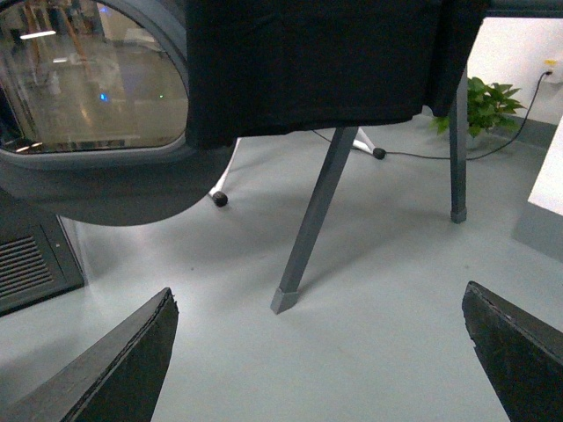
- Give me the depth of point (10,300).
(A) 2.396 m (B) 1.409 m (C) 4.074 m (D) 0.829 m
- D
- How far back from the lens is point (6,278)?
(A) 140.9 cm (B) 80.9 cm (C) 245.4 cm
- B
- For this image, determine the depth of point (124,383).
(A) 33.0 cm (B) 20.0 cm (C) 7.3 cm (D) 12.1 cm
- C
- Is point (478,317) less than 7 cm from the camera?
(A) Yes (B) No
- B
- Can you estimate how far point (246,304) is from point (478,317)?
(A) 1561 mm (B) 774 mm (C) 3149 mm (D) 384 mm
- B
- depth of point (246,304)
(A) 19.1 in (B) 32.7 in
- B
